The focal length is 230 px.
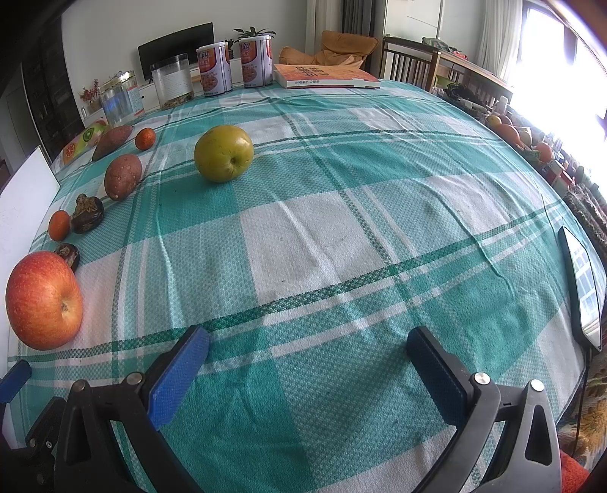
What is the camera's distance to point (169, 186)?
179mm

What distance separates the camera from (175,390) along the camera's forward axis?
69 mm

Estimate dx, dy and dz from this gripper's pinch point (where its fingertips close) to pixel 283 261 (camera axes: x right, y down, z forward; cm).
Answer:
(-1.5, -3.6, 0.5)

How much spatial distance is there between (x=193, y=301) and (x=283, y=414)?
0.249 feet

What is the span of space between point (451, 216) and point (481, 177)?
4.47 inches

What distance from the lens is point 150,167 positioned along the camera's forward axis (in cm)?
20.3

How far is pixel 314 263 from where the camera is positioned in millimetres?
133

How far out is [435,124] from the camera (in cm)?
27.8

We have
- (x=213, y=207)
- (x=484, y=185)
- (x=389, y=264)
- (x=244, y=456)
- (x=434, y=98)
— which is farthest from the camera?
(x=434, y=98)

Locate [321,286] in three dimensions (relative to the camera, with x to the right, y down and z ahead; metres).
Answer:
(0.008, 0.013, 0.125)

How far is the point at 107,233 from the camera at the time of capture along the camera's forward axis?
14.8cm

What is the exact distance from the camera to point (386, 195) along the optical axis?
171mm

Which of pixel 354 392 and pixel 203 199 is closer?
pixel 354 392

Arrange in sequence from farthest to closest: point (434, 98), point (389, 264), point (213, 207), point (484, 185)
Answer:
point (434, 98) → point (484, 185) → point (213, 207) → point (389, 264)

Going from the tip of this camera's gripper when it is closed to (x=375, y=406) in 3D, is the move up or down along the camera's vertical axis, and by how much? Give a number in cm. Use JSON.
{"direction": "down", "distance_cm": 3.0}

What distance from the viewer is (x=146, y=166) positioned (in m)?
0.20

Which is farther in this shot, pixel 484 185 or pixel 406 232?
pixel 484 185

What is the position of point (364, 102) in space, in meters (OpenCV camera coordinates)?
(0.093, -0.253, 0.304)

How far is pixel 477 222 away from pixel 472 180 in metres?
0.07

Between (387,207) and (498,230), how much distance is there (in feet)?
0.36

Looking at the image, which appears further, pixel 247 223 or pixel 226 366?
pixel 247 223

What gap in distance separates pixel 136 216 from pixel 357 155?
20.8 centimetres

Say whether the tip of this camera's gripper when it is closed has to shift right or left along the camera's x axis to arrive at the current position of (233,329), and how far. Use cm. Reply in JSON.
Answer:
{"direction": "left", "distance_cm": 3.8}

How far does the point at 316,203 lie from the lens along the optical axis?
0.16m

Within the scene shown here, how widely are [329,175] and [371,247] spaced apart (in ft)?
0.26

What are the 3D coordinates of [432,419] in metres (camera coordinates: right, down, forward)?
(0.061, 0.077, 0.082)

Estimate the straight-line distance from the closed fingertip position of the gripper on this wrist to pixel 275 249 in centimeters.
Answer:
4.9
